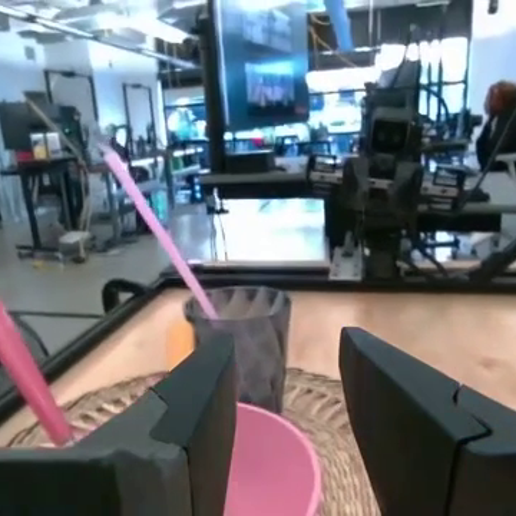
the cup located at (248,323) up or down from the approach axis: down
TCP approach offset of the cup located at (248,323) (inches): 8.4
